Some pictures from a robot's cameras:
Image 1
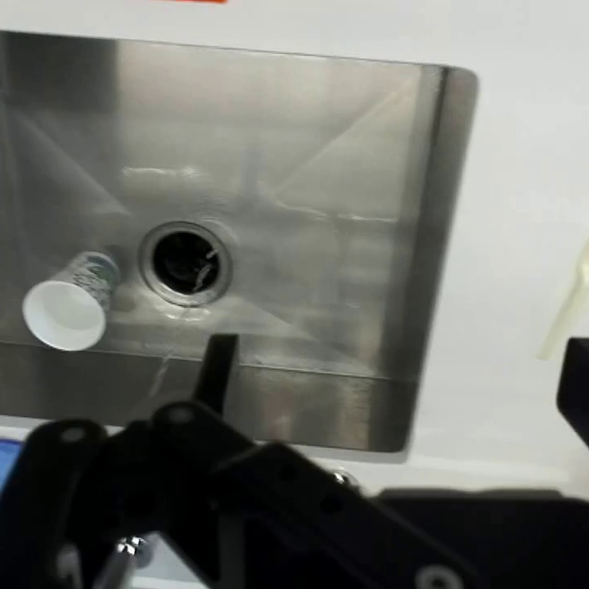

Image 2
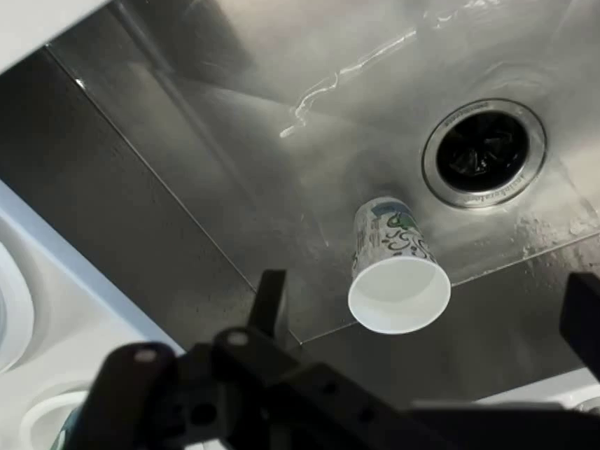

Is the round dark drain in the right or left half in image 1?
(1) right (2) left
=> (2)
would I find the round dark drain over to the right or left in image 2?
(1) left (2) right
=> (2)
